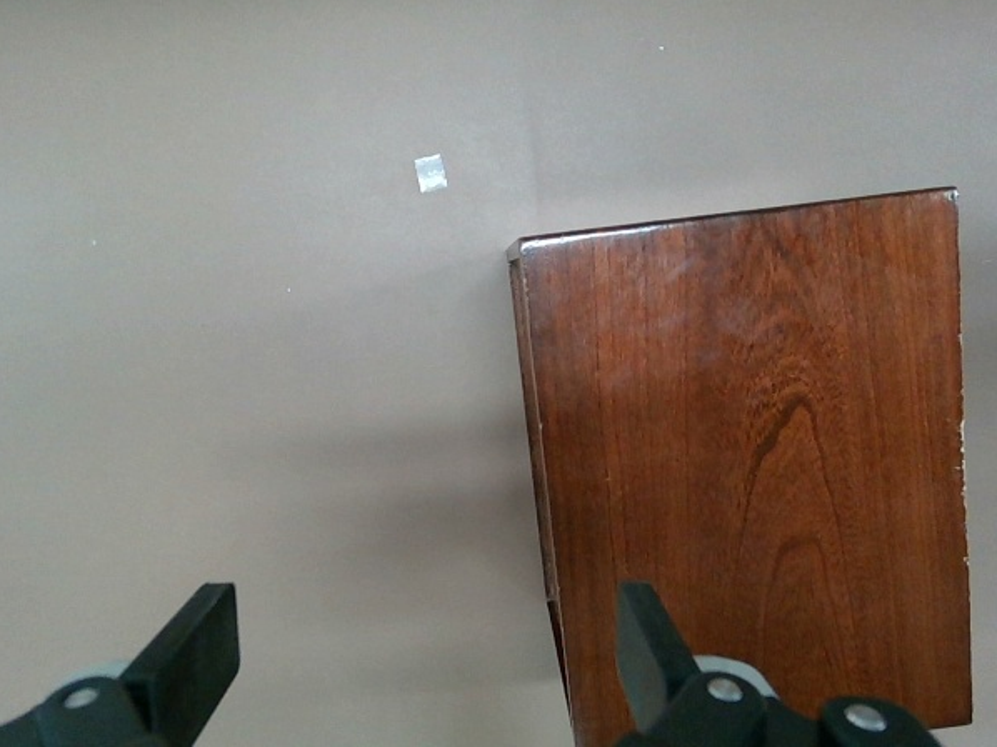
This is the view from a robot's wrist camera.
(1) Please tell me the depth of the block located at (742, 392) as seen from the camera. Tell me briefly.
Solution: Its depth is about 385 mm.
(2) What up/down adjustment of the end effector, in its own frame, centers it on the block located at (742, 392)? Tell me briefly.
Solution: The block located at (742, 392) is 20 mm up.
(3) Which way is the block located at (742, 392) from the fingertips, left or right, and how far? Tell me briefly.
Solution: Should be 174 mm right.
